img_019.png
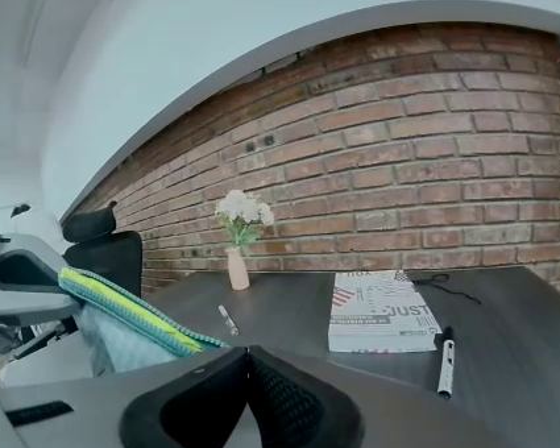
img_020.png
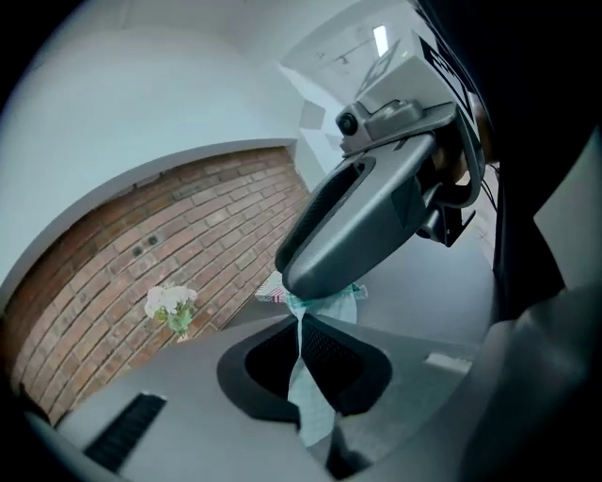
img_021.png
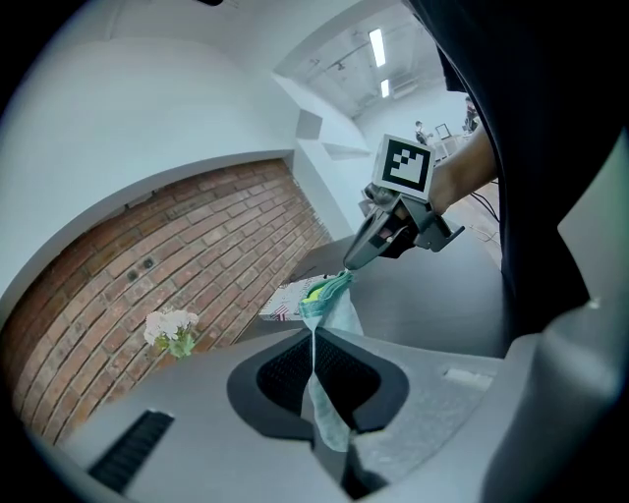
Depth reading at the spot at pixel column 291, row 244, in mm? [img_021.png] Approx. 912 mm
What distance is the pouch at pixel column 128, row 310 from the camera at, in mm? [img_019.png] Approx. 103 mm
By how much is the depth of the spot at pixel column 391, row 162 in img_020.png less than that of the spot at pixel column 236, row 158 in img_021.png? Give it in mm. 563 mm
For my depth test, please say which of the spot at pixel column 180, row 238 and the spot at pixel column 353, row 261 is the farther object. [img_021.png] The spot at pixel column 180, row 238
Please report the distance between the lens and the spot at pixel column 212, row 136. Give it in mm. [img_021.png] Approx. 503 mm
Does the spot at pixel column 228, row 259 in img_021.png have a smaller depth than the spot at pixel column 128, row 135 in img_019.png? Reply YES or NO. YES
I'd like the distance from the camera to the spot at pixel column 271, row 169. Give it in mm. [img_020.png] Approx. 893 mm
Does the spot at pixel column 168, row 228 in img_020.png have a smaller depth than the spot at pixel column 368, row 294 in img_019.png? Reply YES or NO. NO
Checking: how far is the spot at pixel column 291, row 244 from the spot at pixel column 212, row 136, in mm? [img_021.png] Approx. 715 mm
